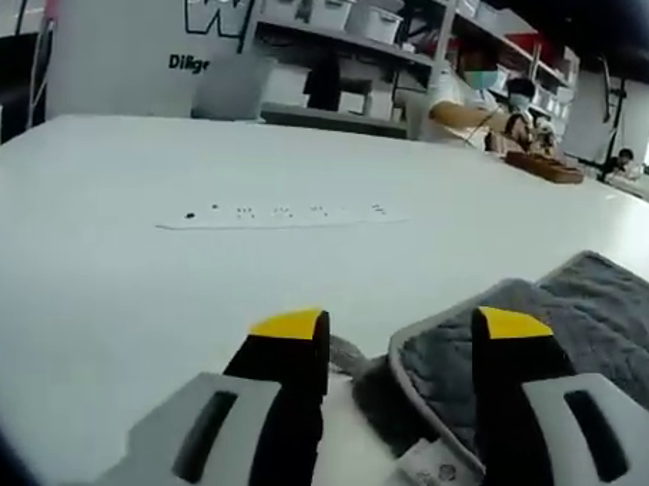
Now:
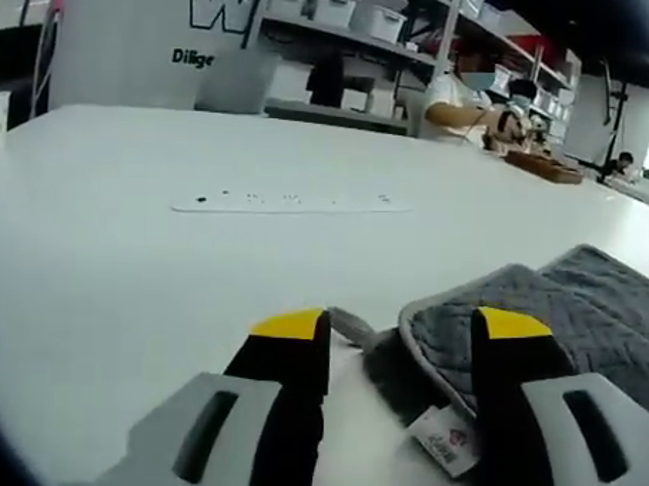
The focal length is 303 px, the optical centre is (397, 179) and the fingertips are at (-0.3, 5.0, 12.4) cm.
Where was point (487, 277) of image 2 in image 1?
[483, 294]
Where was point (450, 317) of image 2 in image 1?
[444, 341]
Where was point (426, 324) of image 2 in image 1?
[417, 351]
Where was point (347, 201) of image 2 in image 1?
[340, 212]
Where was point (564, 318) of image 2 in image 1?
[564, 335]
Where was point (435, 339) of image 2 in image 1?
[427, 367]
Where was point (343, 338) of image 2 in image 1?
[332, 365]
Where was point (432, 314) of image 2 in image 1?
[425, 339]
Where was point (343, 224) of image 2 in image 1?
[335, 238]
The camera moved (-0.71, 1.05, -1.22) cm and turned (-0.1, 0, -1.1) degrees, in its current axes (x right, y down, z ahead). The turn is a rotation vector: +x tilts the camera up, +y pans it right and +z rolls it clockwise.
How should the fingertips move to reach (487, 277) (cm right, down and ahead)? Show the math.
Same point in image 1: (483, 294)
Lens distortion: too large to triangulate
Depth ≈ 23.6 cm
Right of the camera ≈ 7.5 cm
Down from the camera ≈ 8.1 cm
Offset = (right, down, depth) − fingertips = (7.5, 8.1, 23.6) − (-0.3, 5.0, 12.4) = (7.8, 3.1, 11.2) cm
Between the fingers? no
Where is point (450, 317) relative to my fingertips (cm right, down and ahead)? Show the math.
Same point in image 1: (444, 341)
Lens distortion: too large to triangulate
Depth ≈ 17.2 cm
Right of the camera ≈ 3.3 cm
Down from the camera ≈ 8.5 cm
Offset = (right, down, depth) − fingertips = (3.3, 8.5, 17.2) − (-0.3, 5.0, 12.4) = (3.6, 3.5, 4.8) cm
Between the fingers? no
